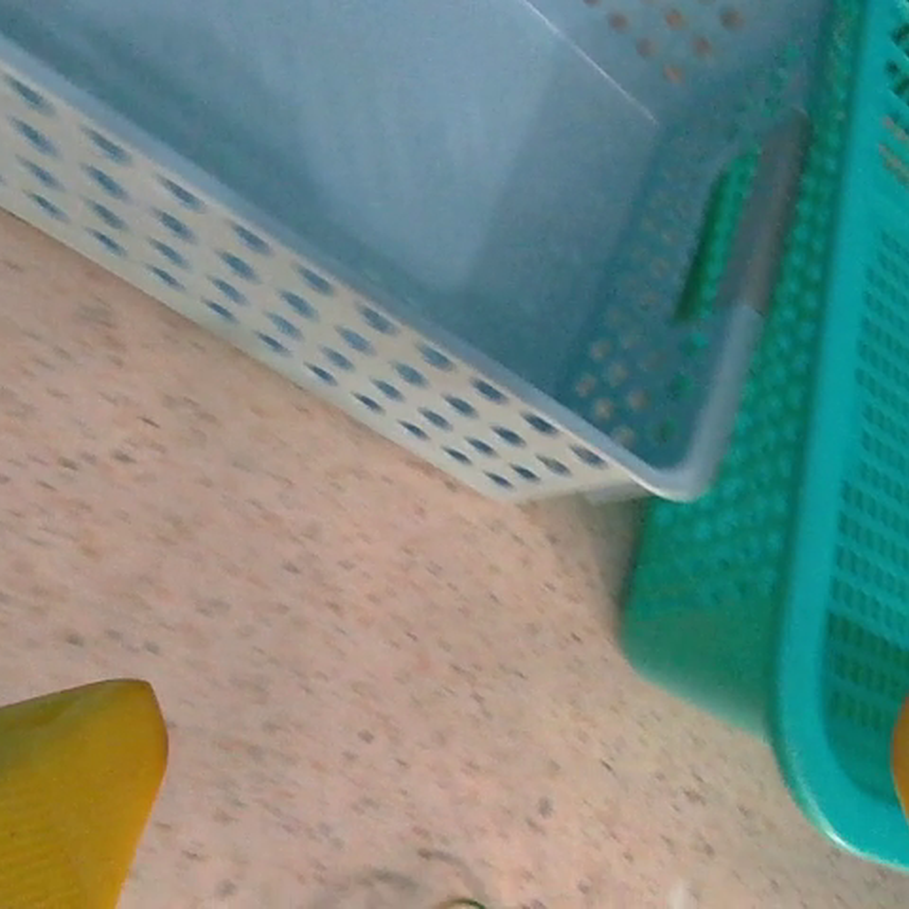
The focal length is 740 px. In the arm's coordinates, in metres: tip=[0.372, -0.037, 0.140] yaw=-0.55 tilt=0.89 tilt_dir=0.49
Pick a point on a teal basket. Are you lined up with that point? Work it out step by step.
Teal basket: at (908, 521)
Where the gripper would land if lowered straight down: (278, 682)
Gap right in the image ≈ 0.281 m
Gap up in the image ≈ 0.069 m
Image right, in the arm's axes = (cos(yaw), sin(yaw)) = (cos(-0.55), sin(-0.55)) = (0.853, -0.523)
Image up, in the arm's axes = (-sin(yaw), cos(yaw)) = (0.523, 0.853)
Move = gap right * image right + gap up * image up = 0.281 * (0.853, -0.523) + 0.069 * (0.523, 0.853) = (0.276, -0.088) m
Goal = tip + move = (0.372, -0.037) + (0.276, -0.088) = (0.648, -0.125) m
Distance to move = sqrt(0.276^2 + (-0.088)^2) = 0.290 m
Lined up (within 0.02 m)? 0.290 >= 0.02, so no
